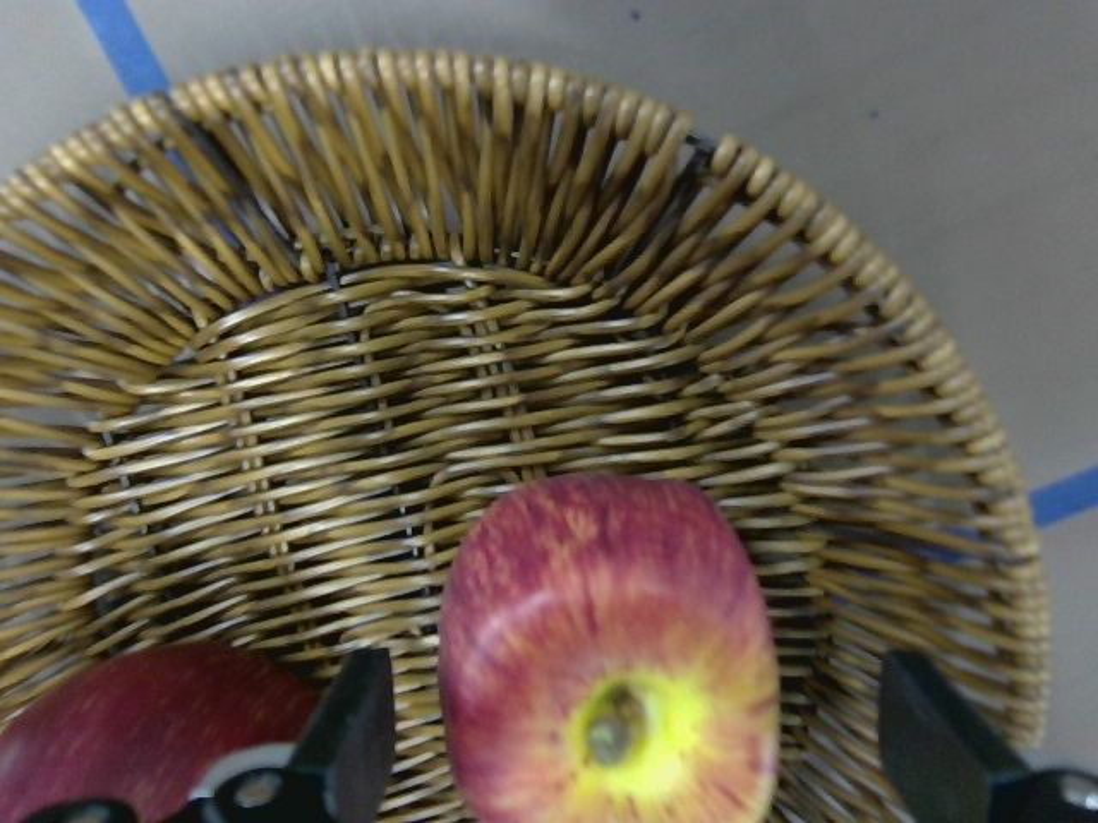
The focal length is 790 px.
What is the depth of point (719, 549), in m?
0.122
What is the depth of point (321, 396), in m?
0.164
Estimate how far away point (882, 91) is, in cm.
15.6
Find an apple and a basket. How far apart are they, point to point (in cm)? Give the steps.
Apple: at (608, 659), depth: about 11.5 cm
Basket: at (330, 299), depth: about 15.9 cm
Difference in the image plane: about 7.9 cm
Depth difference = 15.9 - 11.5 = 4.4 cm
Straight-line distance = sqrt(difference in the image plane^2 + depth difference^2) = sqrt(7.9^2 + 4.4^2) = 9.0 cm
